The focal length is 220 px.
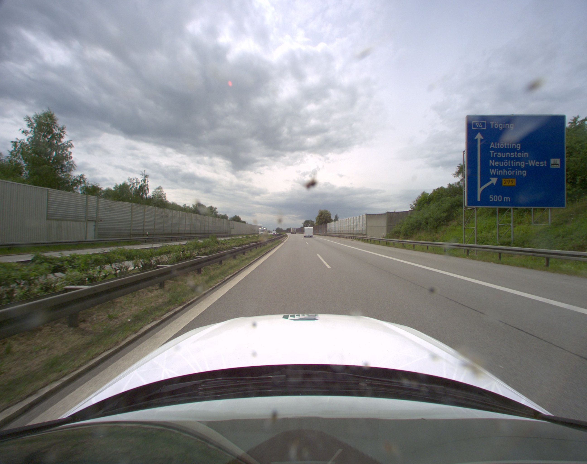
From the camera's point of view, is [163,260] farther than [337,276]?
No

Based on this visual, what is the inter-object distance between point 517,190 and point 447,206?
10989mm

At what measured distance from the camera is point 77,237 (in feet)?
61.5

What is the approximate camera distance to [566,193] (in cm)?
1353

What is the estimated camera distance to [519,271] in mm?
7784

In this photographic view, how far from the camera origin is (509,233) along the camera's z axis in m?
14.8

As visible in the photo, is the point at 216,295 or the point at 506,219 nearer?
the point at 216,295

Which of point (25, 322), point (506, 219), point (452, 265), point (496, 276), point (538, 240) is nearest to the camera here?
point (25, 322)

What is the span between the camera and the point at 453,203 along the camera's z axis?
2341 cm

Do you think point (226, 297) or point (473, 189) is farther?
point (473, 189)

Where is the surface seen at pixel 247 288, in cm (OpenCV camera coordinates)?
(-139, 156, 605)

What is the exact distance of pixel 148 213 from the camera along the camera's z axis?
89.5ft

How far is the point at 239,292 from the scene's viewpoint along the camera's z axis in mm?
5659

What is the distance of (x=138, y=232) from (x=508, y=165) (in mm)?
34243

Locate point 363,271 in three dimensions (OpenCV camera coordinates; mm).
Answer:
(2534, 1540, 8429)

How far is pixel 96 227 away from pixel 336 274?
2385cm

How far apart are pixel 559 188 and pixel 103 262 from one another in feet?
73.1

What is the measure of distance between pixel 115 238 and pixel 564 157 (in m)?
36.8

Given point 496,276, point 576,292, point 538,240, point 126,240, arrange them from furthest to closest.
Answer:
1. point 126,240
2. point 538,240
3. point 496,276
4. point 576,292

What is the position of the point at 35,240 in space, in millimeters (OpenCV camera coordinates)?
(-18914, 686, 15840)

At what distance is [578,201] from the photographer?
13685mm

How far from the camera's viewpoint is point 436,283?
640cm

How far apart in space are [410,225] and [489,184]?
13.8 m
